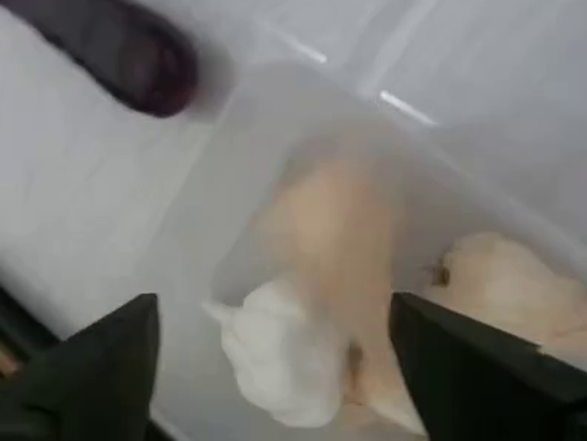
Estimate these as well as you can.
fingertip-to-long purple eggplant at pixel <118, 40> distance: 5.0 inches
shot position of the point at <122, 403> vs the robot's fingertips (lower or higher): lower
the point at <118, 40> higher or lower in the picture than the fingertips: higher
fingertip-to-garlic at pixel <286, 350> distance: 2.3 inches
